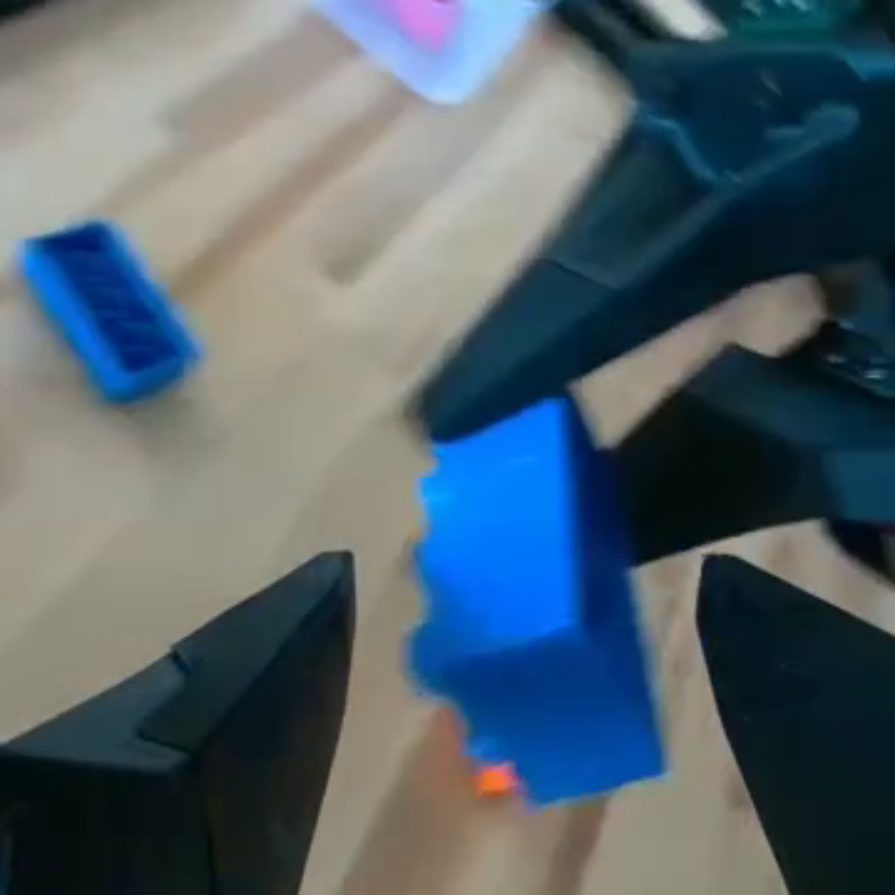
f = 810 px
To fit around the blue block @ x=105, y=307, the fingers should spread 3.7 centimetres.
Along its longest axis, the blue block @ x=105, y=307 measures 6.7 centimetres.
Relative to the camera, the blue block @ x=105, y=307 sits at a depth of 29.6 centimetres.
